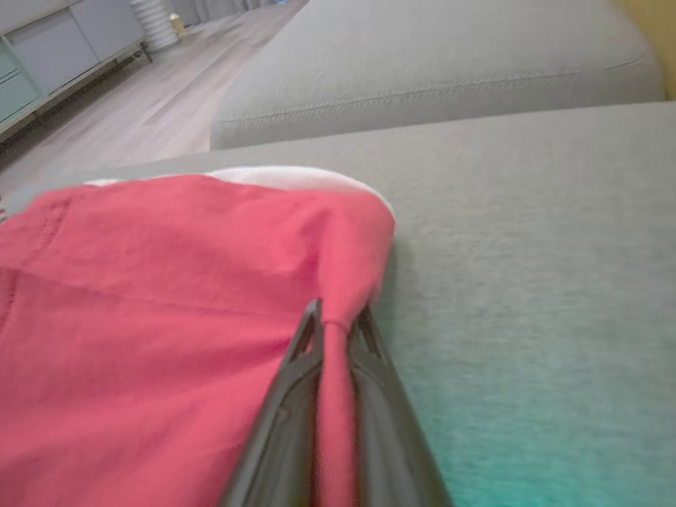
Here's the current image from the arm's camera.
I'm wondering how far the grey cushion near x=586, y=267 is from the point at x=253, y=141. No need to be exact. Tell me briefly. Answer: Best guess: 42 centimetres.
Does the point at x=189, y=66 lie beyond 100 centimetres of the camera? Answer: yes
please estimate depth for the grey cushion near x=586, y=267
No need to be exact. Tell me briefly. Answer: Maybe 12 centimetres.
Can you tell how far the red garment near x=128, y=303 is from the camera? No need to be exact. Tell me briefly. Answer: Estimated at 11 centimetres.
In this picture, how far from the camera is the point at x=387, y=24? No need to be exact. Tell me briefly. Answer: 47 centimetres.
